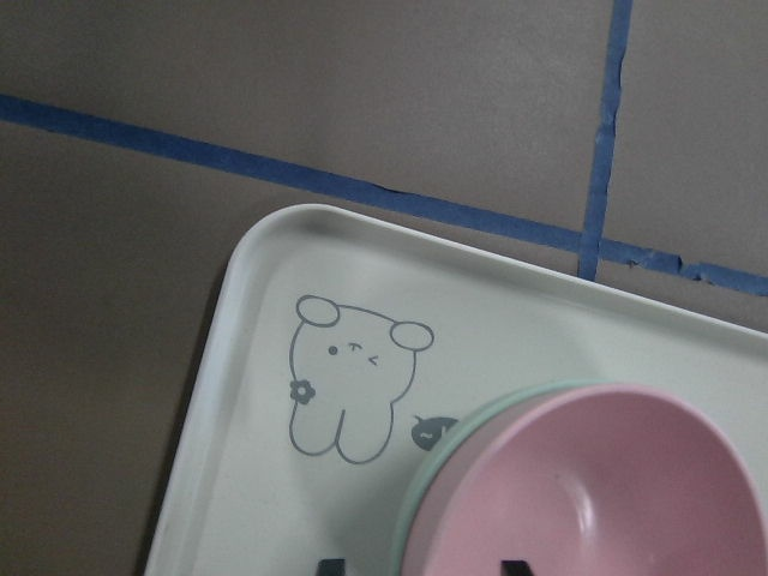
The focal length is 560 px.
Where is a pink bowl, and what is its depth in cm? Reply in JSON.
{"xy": [606, 479], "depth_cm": 22.7}
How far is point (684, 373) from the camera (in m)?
0.261
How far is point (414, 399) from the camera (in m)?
0.236
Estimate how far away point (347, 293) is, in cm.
23.3
